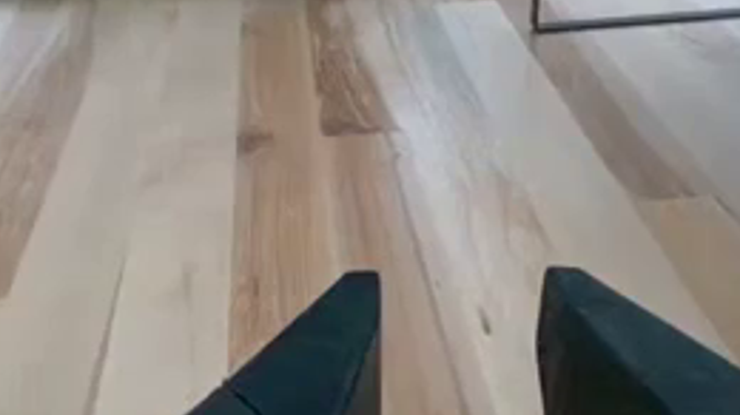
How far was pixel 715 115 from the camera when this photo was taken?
48.0cm

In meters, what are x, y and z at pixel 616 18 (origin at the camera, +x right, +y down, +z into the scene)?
(0.161, -0.124, 0.597)

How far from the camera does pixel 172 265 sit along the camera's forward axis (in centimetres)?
38.5

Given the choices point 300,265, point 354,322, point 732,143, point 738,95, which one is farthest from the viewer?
point 738,95

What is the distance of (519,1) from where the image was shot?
0.632 m

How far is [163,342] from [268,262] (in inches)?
2.36

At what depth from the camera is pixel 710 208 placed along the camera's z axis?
0.407 m

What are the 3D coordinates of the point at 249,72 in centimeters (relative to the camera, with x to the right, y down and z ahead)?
(-7.1, -8.1, 54.6)

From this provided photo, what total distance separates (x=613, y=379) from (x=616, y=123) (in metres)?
0.416

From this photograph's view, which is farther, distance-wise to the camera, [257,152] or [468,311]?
[257,152]

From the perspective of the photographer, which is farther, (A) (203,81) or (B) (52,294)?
(A) (203,81)

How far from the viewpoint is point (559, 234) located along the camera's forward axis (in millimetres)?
394

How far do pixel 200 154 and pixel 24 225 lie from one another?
0.092 m

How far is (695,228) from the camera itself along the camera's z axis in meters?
0.394

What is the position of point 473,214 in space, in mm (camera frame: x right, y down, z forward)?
(46, 3, 409)

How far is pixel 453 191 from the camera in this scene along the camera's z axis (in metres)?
0.426

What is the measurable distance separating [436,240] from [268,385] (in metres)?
0.319

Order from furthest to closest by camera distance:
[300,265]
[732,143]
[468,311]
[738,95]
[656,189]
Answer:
[738,95] → [732,143] → [656,189] → [300,265] → [468,311]

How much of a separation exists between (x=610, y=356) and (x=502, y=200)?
13.43 inches

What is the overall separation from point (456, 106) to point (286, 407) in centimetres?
43.7

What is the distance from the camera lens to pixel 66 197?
1.419 ft

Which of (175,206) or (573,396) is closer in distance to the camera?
(573,396)

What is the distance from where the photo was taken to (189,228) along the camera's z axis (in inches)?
16.05
